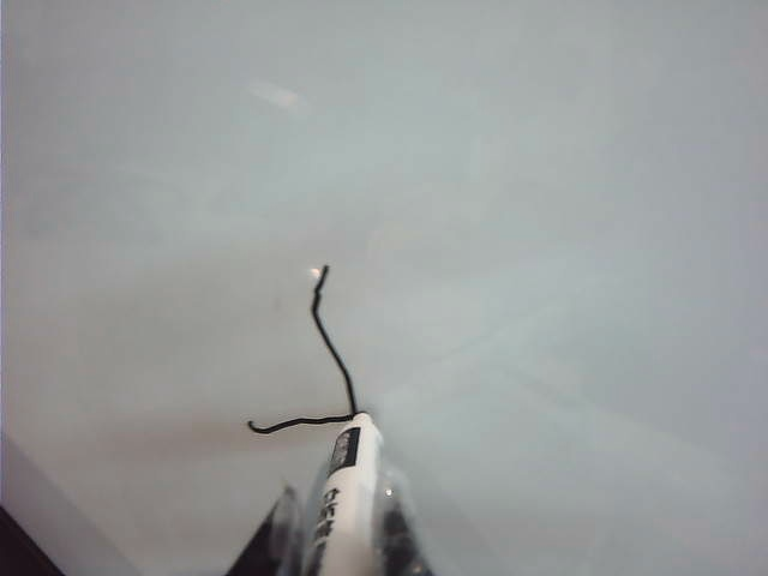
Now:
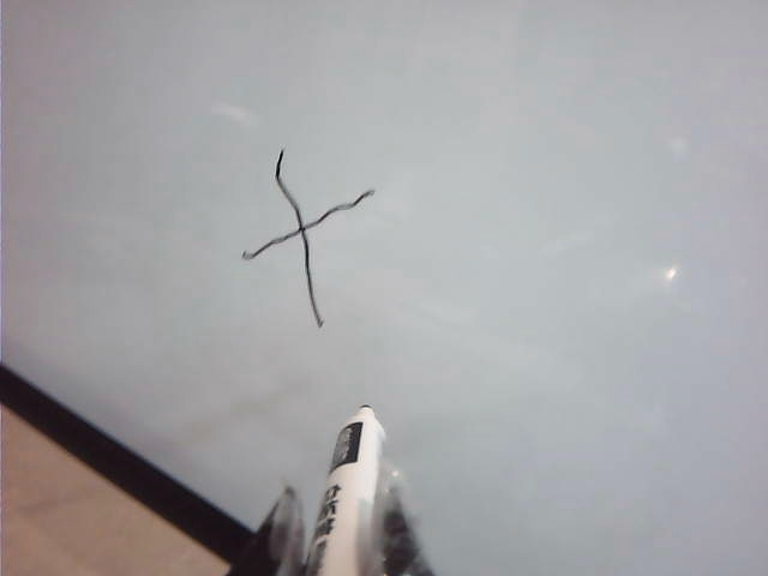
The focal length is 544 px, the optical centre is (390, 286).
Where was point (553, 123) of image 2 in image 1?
out of view
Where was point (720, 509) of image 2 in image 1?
out of view
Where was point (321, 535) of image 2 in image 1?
on the gripper
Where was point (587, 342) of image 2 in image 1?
out of view
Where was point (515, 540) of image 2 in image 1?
out of view
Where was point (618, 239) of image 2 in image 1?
out of view
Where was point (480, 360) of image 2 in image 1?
out of view
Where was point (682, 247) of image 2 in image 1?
out of view
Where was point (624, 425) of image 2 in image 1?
out of view
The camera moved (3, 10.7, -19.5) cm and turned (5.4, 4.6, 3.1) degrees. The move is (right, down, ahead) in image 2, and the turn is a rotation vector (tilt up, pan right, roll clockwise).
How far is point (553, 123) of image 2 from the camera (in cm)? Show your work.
Same point in image 1: out of view, so can't triangulate
Depth ≈ 30.8 cm
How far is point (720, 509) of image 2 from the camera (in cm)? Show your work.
Same point in image 1: out of view, so can't triangulate
Depth ≈ 30.4 cm
